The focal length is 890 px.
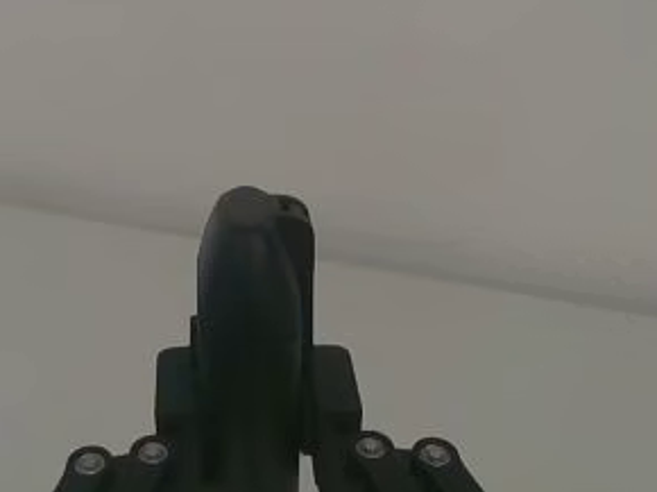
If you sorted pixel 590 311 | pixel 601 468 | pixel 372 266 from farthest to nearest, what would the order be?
pixel 372 266, pixel 590 311, pixel 601 468

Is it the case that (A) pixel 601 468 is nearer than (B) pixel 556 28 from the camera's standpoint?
Yes

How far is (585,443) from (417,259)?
17.7 cm

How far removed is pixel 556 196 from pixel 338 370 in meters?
0.40

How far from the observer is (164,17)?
0.53 m

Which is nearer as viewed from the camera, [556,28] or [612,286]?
[556,28]

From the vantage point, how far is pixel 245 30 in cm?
52.3

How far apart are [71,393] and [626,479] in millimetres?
250

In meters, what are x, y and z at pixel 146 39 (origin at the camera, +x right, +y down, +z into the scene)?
(-0.113, -0.128, 0.536)

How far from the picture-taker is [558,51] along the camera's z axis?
1.640 ft

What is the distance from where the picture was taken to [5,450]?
0.37 meters

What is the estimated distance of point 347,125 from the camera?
1.779ft

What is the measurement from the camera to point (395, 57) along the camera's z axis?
0.52 metres

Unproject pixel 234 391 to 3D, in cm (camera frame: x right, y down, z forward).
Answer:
(-1.6, 2.5, 15.4)

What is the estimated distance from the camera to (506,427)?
43.3cm

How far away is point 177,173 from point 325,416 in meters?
0.44

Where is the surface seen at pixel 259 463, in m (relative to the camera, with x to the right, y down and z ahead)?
(-0.012, 0.038, 0.157)

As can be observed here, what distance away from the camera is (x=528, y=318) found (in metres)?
0.52

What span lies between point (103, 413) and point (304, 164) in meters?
0.22

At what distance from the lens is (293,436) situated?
0.525ft

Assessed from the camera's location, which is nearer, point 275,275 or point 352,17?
point 275,275

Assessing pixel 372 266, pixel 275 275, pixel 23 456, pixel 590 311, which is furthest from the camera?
pixel 372 266
